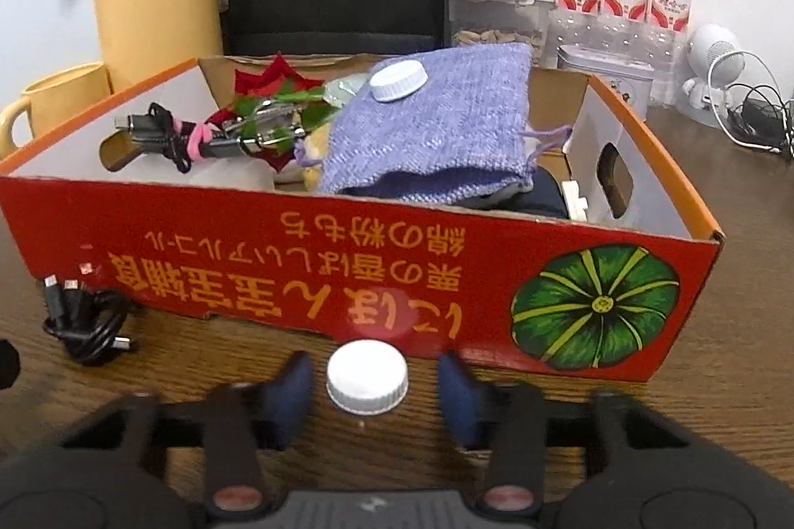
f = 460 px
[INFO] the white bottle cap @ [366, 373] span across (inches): 1.1
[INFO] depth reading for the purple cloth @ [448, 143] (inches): 6.6
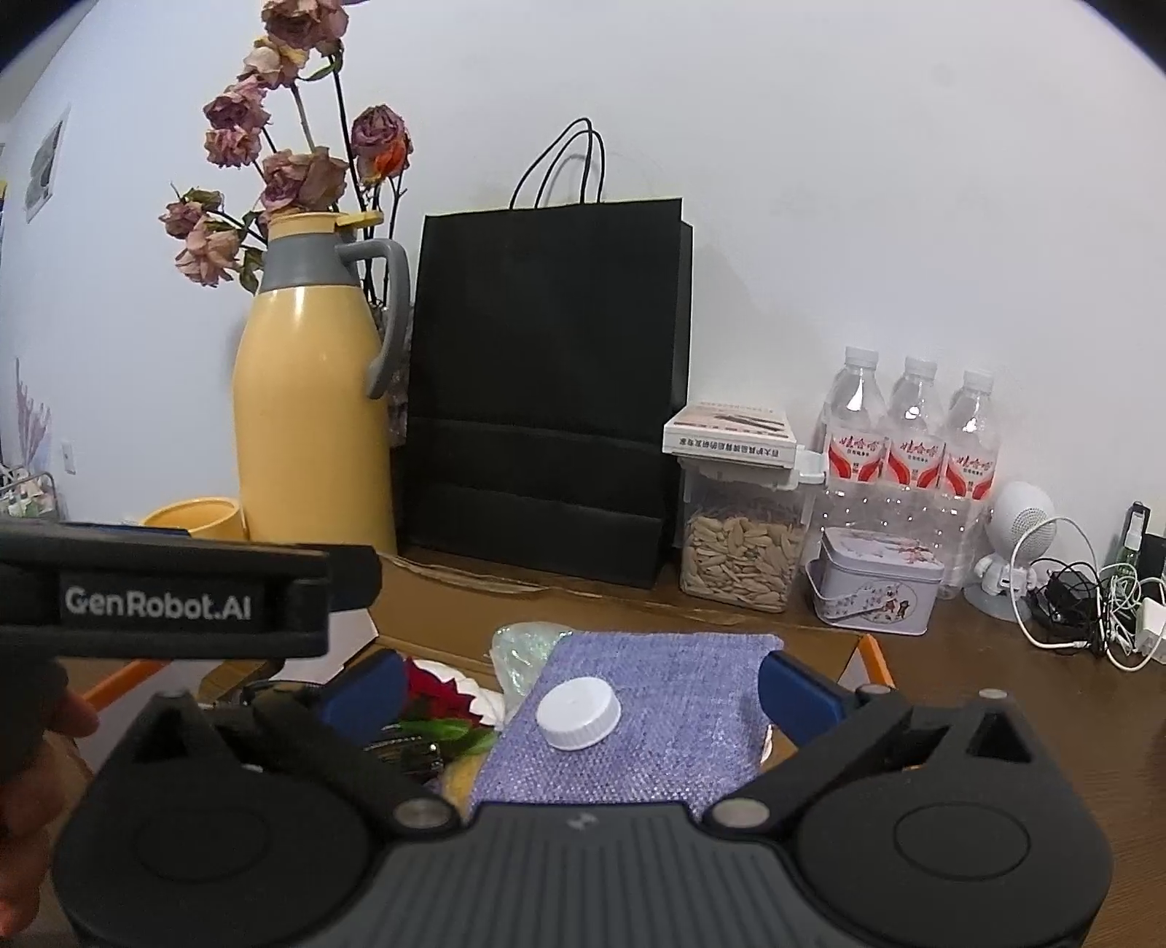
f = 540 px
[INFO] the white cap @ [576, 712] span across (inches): 1.1
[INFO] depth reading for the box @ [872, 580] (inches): 15.4
